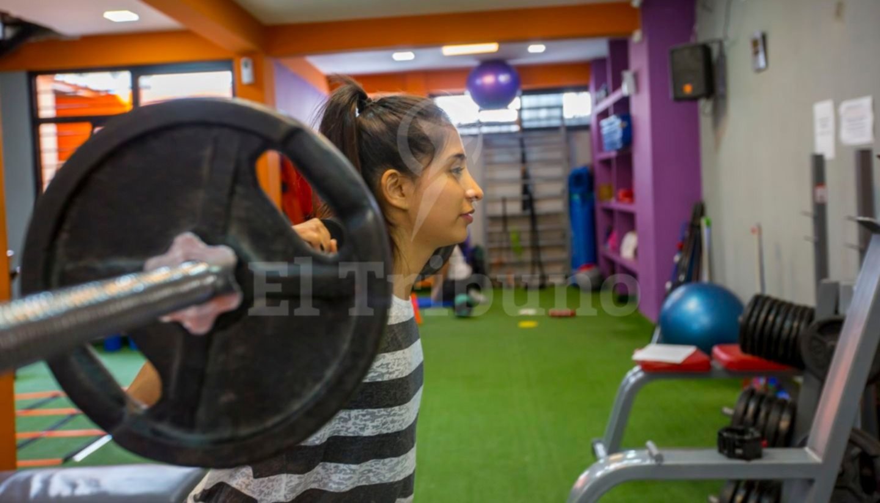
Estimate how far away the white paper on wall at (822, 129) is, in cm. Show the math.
Edge pixels: (824, 100), (825, 159)
Real size ≈ 28.8 cm
Size in pixels = sqrt((825 - 824)^2 + (159 - 100)^2) = 59 px
Focal length ≈ 740 px
Distance = focal length * real size / size in pixels = 740 * 28.8 / 59 = 361.2 cm
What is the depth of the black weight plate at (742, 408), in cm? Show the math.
Edge pixels: (748, 387), (744, 425)
Real size ≈ 15.0 cm
Size in pixels = sqrt((748 - 744)^2 + (425 - 387)^2) = 38 px
Distance = focal length * real size / size in pixels = 740 * 15.0 / 38 = 292.1 cm
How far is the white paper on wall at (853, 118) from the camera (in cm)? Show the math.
Edge pixels: (856, 98), (856, 146)
Real size ≈ 21.4 cm
Size in pixels = 146 - 98 = 48 px
Distance = focal length * real size / size in pixels = 740 * 21.4 / 48 = 329.9 cm
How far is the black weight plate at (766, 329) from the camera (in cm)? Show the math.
Edge pixels: (764, 294), (764, 359)
Real size ≈ 25.8 cm
Size in pixels = 359 - 294 = 65 px
Distance = focal length * real size / size in pixels = 740 * 25.8 / 65 = 293.7 cm
